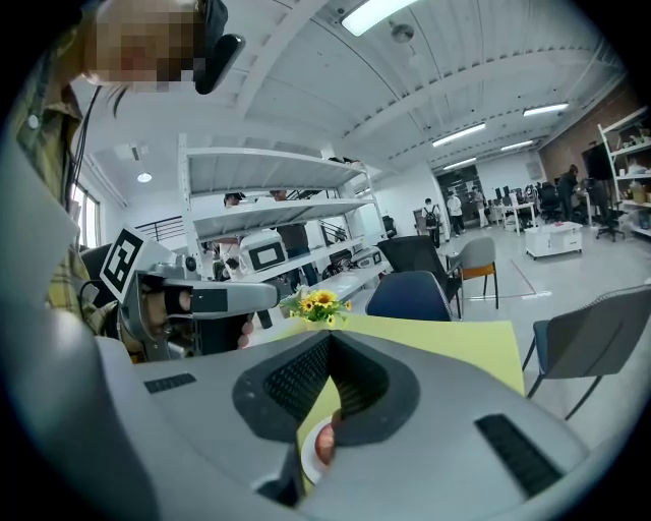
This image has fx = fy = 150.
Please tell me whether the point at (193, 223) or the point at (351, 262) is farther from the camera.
The point at (351, 262)
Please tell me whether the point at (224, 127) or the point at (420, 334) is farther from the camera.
The point at (224, 127)
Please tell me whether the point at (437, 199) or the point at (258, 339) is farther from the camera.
The point at (437, 199)
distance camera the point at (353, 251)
About 2.4 m
